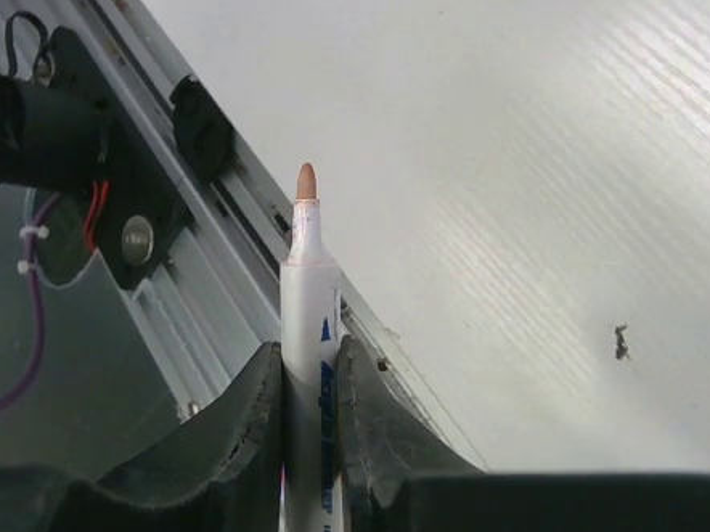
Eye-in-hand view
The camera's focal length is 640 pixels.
Input: Does pixel x=683, y=175 sit beyond the 50 cm mark from the camera?
Output: no
Input: Does pixel x=269, y=34 sit beyond the 50 cm mark from the camera?
Output: no
Input: Does pixel x=132, y=375 sit beyond the 60 cm mark from the camera?
Output: no
Input: Does pixel x=585, y=147 sit beyond the 50 cm mark from the camera?
Output: no
Input: Does pixel x=233, y=299 sit beyond the 80 cm mark from the camera?
Output: no
Input: Does pixel x=2, y=339 sit beyond the 87 cm mark from the camera?
Output: no
